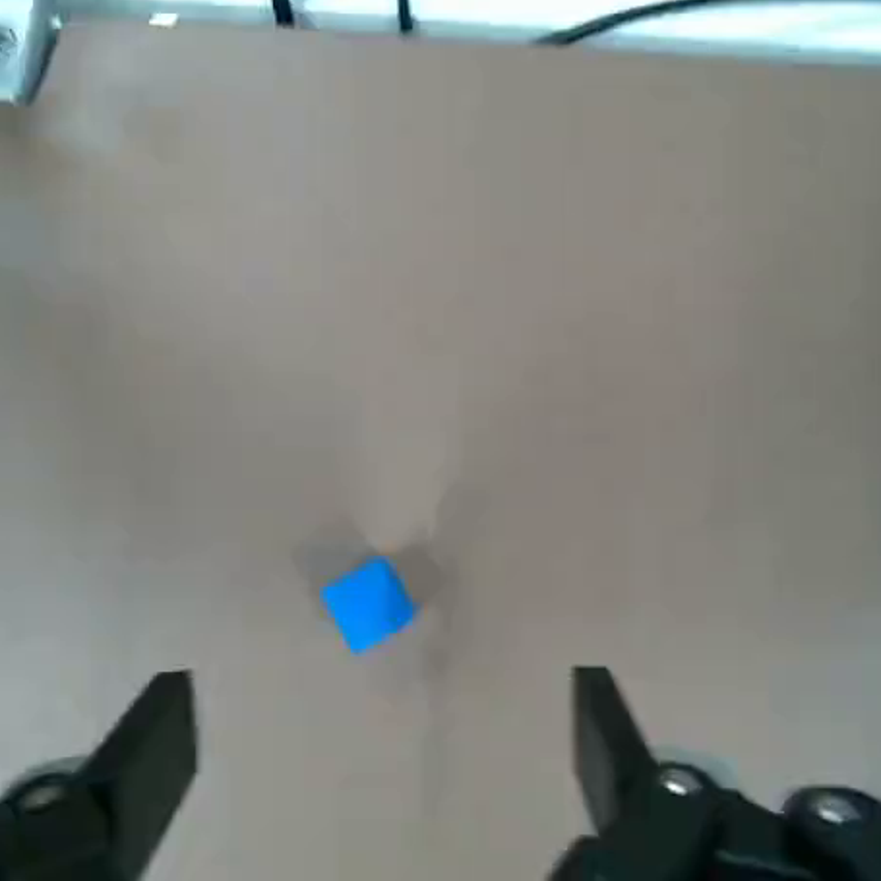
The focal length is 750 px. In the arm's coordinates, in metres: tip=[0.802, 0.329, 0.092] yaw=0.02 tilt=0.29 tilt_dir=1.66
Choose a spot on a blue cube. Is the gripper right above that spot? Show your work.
Blue cube: pixel (368, 601)
Going straight down, the gripper lands at: (409, 640)
Offset right in the image ≈ -0.012 m
Offset up in the image ≈ 0.012 m
Image right, in the arm's axes = (cos(yaw), sin(yaw)) = (cos(0.02), sin(0.02)) = (1.000, 0.020)
Image up, in the arm's axes = (-sin(yaw), cos(yaw)) = (-0.020, 1.000)
Move = offset right · image right + offset up · image up = -0.012 · (1.000, 0.020) + 0.012 · (-0.020, 1.000) = (-0.012, 0.012) m
New position = tip + move = (0.802, 0.329) + (-0.012, 0.012) = (0.790, 0.341) m
Length of the move = √((-0.012)² + 0.012²) = 0.017 m
Lined up (within 0.02 m)? 0.017 < 0.02, so yes
